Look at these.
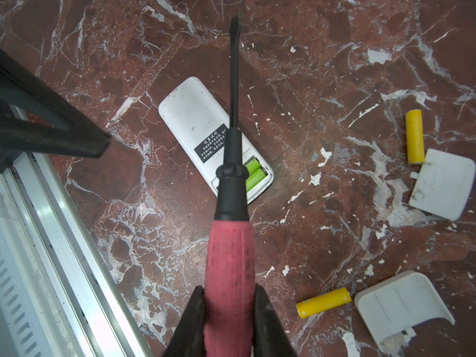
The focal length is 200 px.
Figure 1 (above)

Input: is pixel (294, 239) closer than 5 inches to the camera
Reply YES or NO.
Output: NO
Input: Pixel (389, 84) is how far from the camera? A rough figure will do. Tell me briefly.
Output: Roughly 8 inches.
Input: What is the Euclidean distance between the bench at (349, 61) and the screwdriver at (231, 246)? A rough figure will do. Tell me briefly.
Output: About 8 inches.
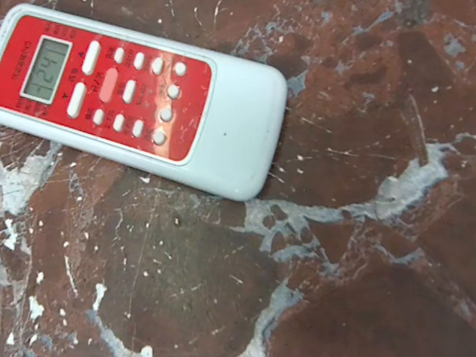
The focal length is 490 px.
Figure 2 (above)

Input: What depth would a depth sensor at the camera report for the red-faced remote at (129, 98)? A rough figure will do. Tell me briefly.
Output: 8 inches or so.
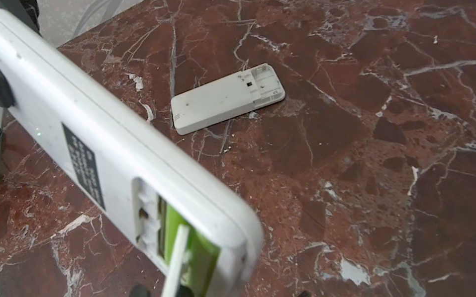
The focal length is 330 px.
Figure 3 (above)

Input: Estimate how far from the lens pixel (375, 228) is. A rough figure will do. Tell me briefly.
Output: That's 12 inches.
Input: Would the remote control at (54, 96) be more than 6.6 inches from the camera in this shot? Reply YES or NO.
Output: NO
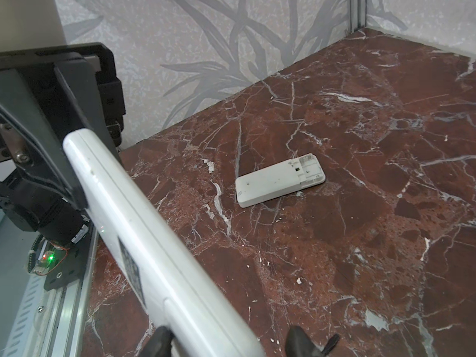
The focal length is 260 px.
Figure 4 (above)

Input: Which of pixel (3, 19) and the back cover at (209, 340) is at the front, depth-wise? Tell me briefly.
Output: The back cover at (209, 340) sits closer.
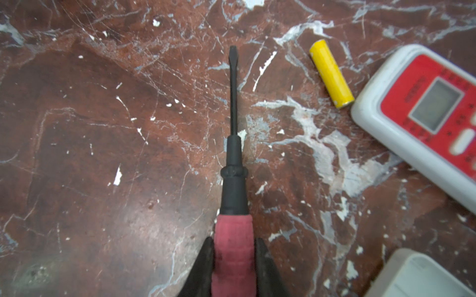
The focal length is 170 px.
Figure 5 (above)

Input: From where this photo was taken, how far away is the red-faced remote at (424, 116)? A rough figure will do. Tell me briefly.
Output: The depth is 4 inches.
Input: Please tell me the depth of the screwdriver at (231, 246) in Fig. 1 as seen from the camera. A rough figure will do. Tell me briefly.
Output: 3 inches from the camera.
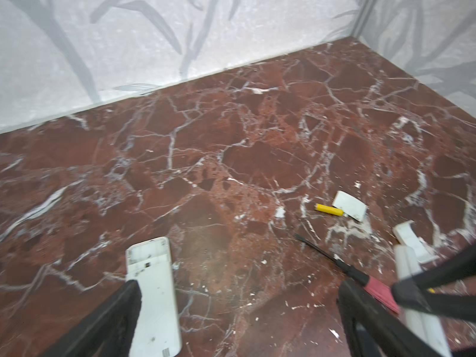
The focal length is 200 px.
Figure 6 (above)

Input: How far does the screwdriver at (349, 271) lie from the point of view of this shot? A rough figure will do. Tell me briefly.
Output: Its depth is about 11 inches.
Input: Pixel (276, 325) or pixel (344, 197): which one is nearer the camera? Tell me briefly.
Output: It looks like pixel (276, 325) is nearer.
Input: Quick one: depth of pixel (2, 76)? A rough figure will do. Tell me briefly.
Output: Somewhere near 14 inches.
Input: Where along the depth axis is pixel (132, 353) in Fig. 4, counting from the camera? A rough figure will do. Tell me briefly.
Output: Maybe 12 inches.
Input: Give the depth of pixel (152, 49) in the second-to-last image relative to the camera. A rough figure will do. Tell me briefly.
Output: 5 inches from the camera.
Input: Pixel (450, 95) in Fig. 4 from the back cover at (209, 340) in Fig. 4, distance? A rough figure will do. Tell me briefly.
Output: Looks like 20 inches.
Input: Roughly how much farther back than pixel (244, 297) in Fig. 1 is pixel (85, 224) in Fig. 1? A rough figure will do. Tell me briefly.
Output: 5 inches, approximately.
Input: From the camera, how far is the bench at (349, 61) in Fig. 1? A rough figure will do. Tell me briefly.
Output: It's about 8 inches away.
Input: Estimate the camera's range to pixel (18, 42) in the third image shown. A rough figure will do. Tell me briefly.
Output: 4 inches.
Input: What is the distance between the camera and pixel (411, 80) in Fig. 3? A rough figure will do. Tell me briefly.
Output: Roughly 15 inches.
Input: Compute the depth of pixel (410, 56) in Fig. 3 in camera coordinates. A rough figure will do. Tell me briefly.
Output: The camera is 16 inches from pixel (410, 56) in Fig. 3.
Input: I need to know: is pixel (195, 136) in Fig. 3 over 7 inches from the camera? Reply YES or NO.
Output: YES
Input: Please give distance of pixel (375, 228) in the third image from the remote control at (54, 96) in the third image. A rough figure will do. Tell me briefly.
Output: Just about 11 inches.
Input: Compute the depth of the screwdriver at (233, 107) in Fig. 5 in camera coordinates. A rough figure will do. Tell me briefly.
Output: Somewhere near 4 inches.
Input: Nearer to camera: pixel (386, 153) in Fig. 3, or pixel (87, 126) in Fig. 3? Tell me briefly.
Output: The nearer one is pixel (87, 126) in Fig. 3.
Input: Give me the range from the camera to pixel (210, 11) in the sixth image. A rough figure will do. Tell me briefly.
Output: About 17 inches.
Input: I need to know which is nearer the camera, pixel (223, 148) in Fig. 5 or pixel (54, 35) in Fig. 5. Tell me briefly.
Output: pixel (223, 148) in Fig. 5
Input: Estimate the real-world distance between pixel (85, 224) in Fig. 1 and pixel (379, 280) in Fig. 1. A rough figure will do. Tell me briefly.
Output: It's about 12 inches.
